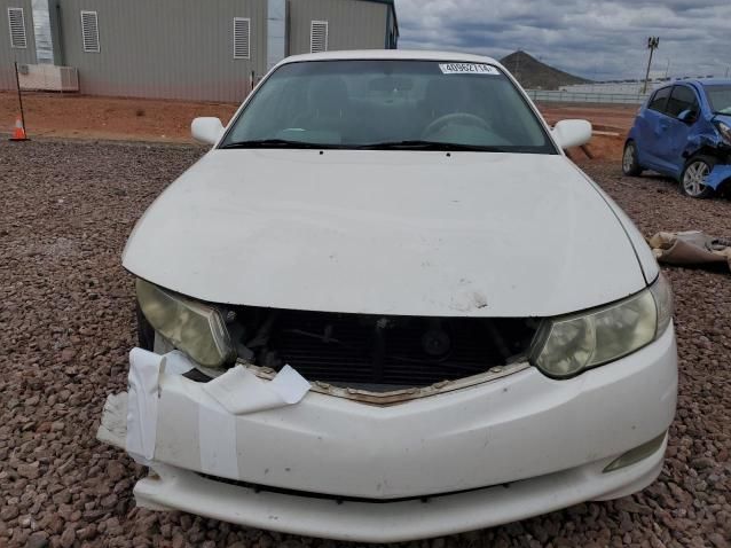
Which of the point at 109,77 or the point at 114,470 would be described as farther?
the point at 109,77

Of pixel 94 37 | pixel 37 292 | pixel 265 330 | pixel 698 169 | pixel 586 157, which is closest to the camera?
pixel 265 330

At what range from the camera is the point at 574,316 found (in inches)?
62.9

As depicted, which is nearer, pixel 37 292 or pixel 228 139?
pixel 228 139

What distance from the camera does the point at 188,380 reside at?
61.9 inches

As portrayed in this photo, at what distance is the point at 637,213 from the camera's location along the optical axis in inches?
264

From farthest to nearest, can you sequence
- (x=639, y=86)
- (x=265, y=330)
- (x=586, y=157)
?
(x=639, y=86) → (x=586, y=157) → (x=265, y=330)

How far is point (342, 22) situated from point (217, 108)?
19.0 feet

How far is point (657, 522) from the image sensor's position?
1964mm

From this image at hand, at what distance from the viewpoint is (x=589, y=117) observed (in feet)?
91.8

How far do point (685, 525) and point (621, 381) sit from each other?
2.41 feet

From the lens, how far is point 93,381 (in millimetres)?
2703

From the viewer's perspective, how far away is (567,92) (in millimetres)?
47470

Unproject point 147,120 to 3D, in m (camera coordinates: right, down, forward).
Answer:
(-6.11, -4.28, 17.03)

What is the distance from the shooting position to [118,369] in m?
2.79

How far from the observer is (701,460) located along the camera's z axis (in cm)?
227

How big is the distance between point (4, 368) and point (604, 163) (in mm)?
11596

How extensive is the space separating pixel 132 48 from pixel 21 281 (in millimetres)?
21686

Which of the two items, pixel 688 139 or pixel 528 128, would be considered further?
pixel 688 139

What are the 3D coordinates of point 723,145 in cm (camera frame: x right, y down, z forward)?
(437, -157, 743)

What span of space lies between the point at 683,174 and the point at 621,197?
1159mm

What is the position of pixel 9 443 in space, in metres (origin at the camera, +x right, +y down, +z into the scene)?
(-1.33, 0.63, 2.27)

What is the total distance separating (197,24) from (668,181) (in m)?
18.6
